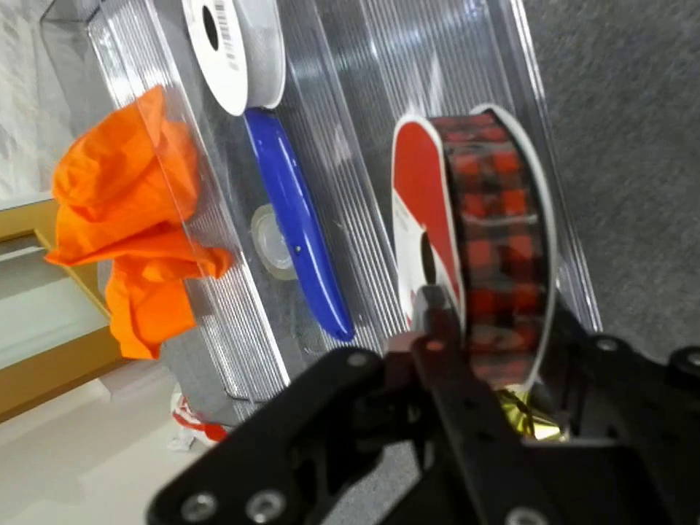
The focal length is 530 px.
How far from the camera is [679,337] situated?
21.8 cm

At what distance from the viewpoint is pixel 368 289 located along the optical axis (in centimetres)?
32.0

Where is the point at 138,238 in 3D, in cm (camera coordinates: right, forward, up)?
(-11.4, 30.1, 1.3)

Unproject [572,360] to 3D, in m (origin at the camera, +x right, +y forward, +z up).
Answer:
(0.056, 0.130, -0.025)

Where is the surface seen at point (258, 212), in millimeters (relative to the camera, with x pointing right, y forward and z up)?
(-54, 324, 30)

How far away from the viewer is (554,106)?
22.4 centimetres

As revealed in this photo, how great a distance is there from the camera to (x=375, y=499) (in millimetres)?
407

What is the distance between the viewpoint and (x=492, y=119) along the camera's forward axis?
0.510ft

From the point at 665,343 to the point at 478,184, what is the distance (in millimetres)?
145

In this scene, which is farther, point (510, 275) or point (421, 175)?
point (421, 175)

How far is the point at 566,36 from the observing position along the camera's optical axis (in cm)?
21.3

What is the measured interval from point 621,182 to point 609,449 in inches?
6.11

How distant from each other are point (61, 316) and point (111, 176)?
2.363 metres

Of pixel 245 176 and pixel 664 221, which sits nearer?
pixel 664 221

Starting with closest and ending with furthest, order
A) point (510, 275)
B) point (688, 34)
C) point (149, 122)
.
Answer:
point (510, 275) → point (688, 34) → point (149, 122)

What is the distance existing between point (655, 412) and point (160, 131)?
0.923ft

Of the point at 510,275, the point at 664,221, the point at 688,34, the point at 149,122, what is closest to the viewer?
the point at 510,275

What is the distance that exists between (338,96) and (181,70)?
87mm

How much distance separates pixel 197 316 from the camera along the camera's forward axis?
352 millimetres

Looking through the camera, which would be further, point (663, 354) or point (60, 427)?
point (60, 427)

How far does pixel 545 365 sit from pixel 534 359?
0.033 ft

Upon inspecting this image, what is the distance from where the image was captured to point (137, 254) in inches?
11.66

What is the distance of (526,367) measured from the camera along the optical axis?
0.479 ft
